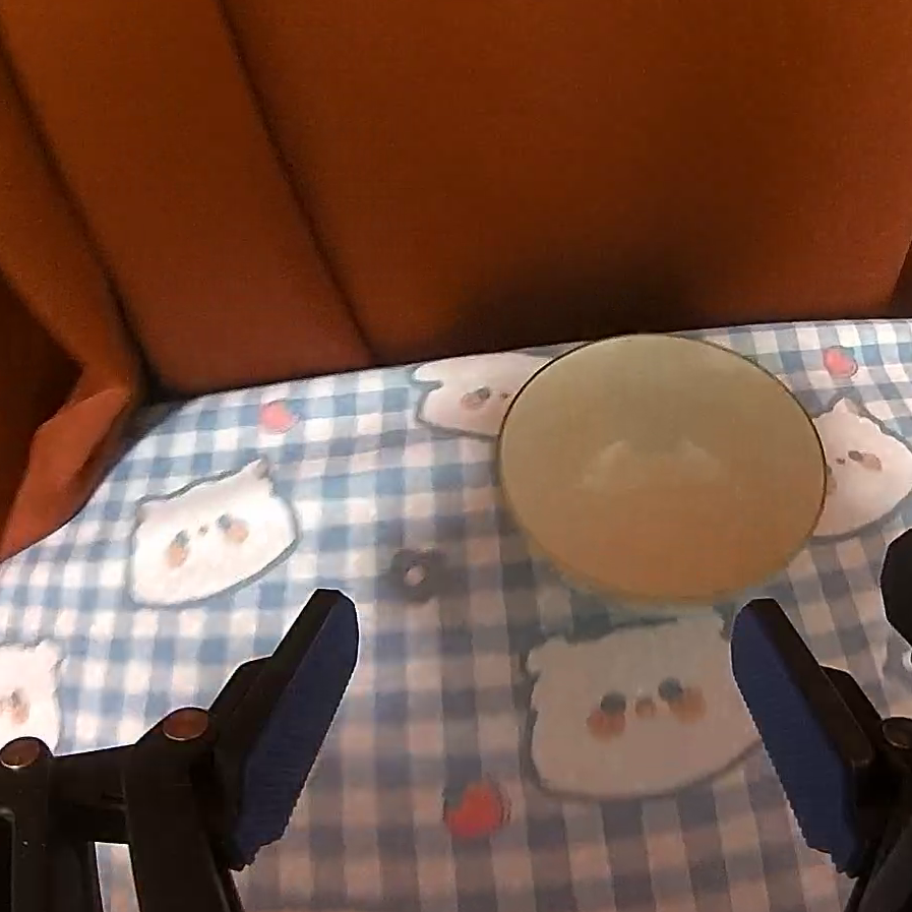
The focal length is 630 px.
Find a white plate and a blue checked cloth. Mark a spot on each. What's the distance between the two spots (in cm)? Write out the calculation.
White plate: at (661, 466), depth ~ 27.4 cm
Blue checked cloth: at (458, 884), depth ~ 19.2 cm
Difference in the image plane ~ 17.8 cm
Depth difference = 27.4 - 19.2 = 8.2 cm
Total distance = sqrt(difference in the image plane**2 + depth difference**2) = sqrt(17.8**2 + 8.2**2) = 19.6 cm
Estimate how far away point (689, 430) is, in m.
0.272
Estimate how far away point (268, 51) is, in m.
0.200
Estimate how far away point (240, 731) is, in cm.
7.3
